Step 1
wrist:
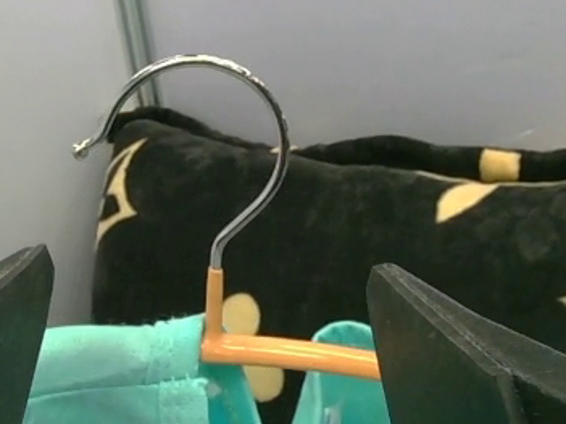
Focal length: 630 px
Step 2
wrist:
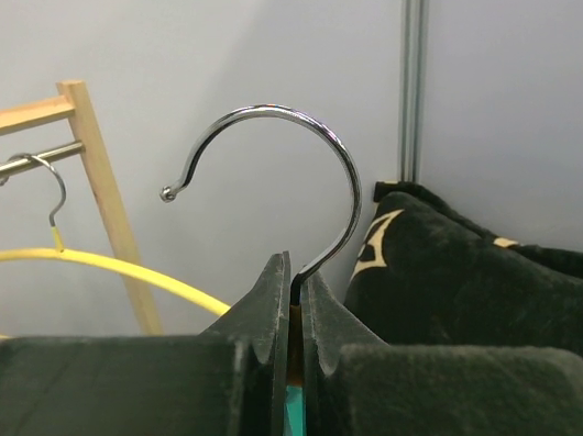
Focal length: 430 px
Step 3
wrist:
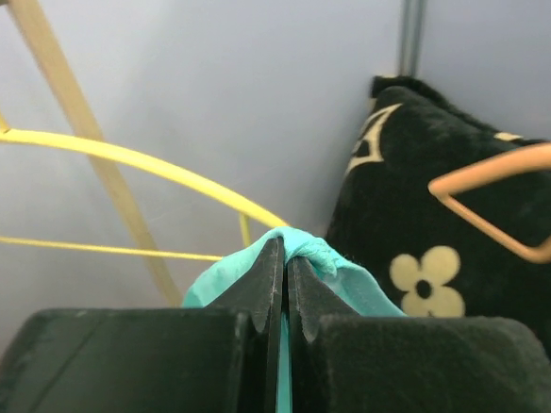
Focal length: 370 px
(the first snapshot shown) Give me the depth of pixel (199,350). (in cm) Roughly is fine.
18
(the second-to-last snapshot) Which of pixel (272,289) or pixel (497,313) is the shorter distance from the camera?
pixel (272,289)
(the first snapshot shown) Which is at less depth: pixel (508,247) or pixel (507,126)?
pixel (508,247)
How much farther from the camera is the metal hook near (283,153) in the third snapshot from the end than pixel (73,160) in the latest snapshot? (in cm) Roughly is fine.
19
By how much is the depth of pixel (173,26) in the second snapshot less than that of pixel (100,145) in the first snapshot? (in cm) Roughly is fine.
28
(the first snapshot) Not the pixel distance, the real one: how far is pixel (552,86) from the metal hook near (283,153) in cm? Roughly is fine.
26
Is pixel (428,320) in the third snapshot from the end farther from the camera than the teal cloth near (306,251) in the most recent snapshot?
No.
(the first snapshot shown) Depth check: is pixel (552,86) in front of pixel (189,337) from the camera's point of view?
No.
